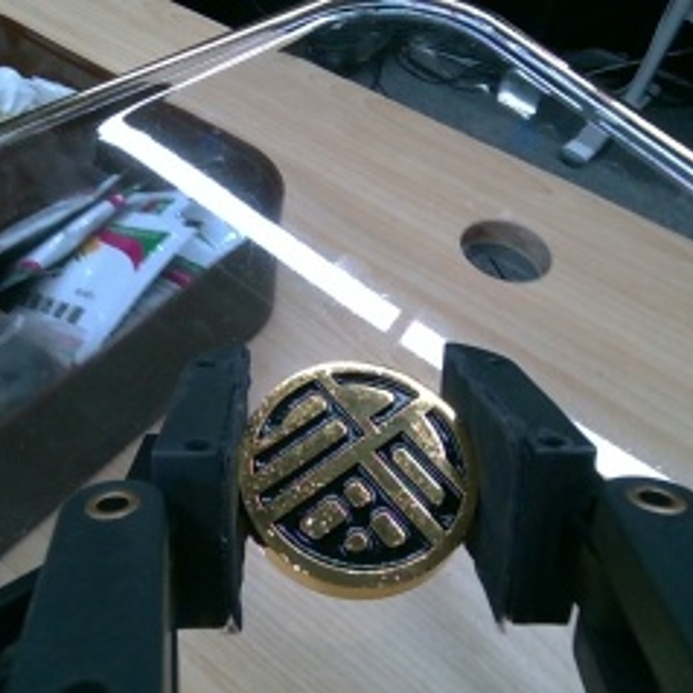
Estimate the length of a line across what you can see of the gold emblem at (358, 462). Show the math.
Physical span ≈ 3.2 cm
Edges: (358, 365), (358, 595)
Apparent span = 595 - 365 = 230 px
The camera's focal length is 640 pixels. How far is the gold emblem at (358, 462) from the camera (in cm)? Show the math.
Depth = focal length · physical span / apparent span = 640 · 3.2 / 230 = 8.9 cm
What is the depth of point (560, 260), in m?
0.344
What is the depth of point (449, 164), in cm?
39.2
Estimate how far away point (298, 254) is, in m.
0.331
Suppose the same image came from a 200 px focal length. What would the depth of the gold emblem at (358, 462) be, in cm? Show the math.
Depth = focal length · physical span / apparent span = 200 · 3.2 / 230 = 2.8 cm
